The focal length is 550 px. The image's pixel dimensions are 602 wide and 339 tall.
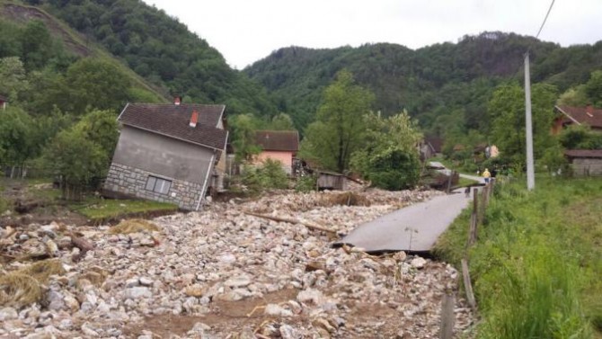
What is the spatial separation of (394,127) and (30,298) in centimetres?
4008

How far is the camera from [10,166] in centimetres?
3120

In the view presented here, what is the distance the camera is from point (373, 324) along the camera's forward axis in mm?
10031

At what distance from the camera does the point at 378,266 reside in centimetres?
1363

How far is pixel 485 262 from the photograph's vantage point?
10.5 meters

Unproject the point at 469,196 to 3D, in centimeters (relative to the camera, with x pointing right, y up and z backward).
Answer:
(805, -129, -2645)

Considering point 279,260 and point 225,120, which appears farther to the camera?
point 225,120

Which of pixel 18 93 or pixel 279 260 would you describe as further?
pixel 18 93

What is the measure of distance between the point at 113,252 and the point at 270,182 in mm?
21804

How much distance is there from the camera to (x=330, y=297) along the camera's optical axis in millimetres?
11625

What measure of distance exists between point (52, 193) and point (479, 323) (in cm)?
2270

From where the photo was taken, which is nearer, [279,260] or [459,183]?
[279,260]

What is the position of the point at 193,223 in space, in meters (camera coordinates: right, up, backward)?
(-4.10, -2.06, -21.14)

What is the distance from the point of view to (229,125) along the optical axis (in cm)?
5369

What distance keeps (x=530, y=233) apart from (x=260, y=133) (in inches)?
1795

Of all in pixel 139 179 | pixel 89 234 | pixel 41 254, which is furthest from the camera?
pixel 139 179

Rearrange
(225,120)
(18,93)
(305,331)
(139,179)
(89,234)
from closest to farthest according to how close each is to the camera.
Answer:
1. (305,331)
2. (89,234)
3. (139,179)
4. (225,120)
5. (18,93)

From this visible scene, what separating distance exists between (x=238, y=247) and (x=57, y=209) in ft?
32.1

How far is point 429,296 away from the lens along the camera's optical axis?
38.3ft

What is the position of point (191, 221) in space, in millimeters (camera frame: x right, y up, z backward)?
(-4263, -2035, -21625)

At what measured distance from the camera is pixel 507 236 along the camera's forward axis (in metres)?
12.0

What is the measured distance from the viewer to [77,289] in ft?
37.8

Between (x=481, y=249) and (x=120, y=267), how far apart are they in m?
8.43
